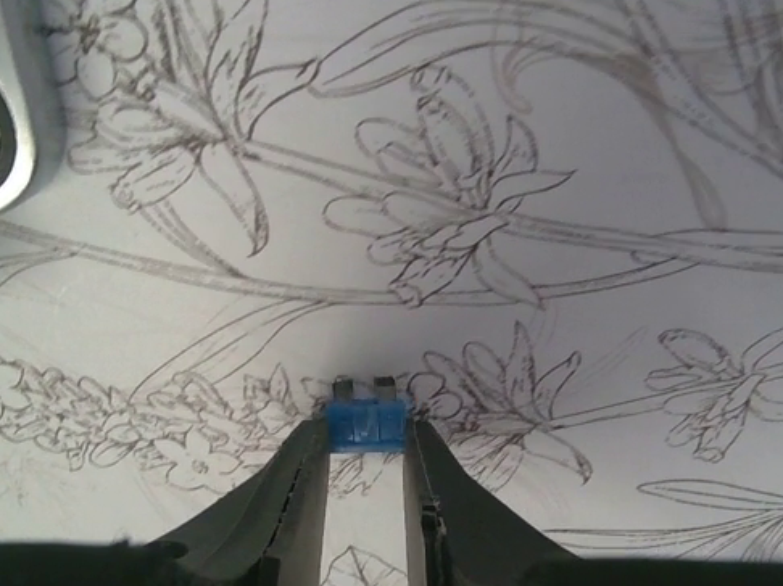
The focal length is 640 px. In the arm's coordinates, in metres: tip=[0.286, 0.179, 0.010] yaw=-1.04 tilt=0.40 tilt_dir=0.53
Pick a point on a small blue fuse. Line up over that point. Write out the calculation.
Small blue fuse: pixel (361, 424)
Going straight down, the gripper lands at: (348, 435)
Error right in the image ~ 0.003 m
Error up in the image ~ 0.004 m
Image right, in the arm's axes = (cos(yaw), sin(yaw)) = (cos(-1.04), sin(-1.04)) = (0.506, -0.862)
Image up, in the arm's axes = (-sin(yaw), cos(yaw)) = (0.862, 0.506)
Move = error right * image right + error up * image up = 0.003 * (0.506, -0.862) + 0.004 * (0.862, 0.506) = (0.005, -0.001) m
Goal = tip + move = (0.286, 0.179) + (0.005, -0.001) = (0.291, 0.178) m
Length of the move = sqrt(0.005**2 + (-0.001)**2) = 0.005 m
Lined up before moving (within 0.02 m)? 0.005 < 0.02, so yes
